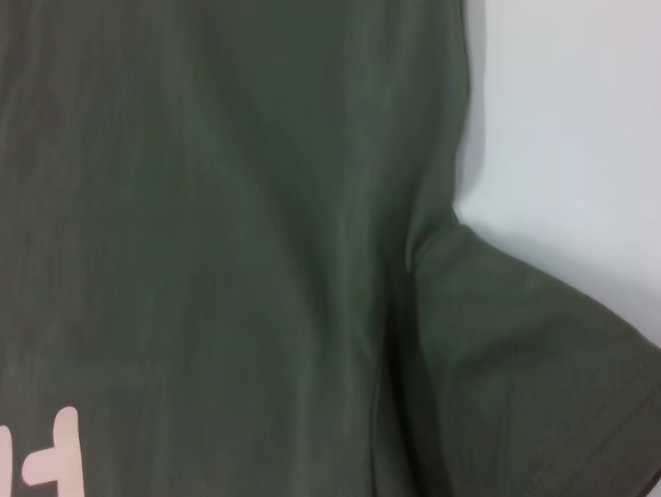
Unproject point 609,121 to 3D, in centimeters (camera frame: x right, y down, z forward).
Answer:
(8.9, -4.1, 22.2)

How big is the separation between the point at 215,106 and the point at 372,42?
0.072 meters

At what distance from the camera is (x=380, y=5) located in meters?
0.271

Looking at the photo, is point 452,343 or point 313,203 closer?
point 452,343

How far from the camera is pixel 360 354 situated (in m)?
0.219

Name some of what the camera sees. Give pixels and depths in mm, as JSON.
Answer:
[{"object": "sleeve", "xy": [535, 379], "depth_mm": 200}]

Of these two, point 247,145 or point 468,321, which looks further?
point 247,145

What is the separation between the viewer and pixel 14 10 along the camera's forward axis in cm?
37.1

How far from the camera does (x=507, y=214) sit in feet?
0.744

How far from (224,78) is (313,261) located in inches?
3.92

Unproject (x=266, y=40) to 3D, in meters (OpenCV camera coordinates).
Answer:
(-0.027, -0.087, 0.292)

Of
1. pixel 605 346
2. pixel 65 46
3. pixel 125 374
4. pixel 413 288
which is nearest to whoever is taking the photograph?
pixel 605 346

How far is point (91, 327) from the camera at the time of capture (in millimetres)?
286

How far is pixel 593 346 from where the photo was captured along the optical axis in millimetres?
194

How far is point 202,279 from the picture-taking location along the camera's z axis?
0.266m

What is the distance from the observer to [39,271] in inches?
12.12

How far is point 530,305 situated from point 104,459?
0.554 ft

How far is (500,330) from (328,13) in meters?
0.150
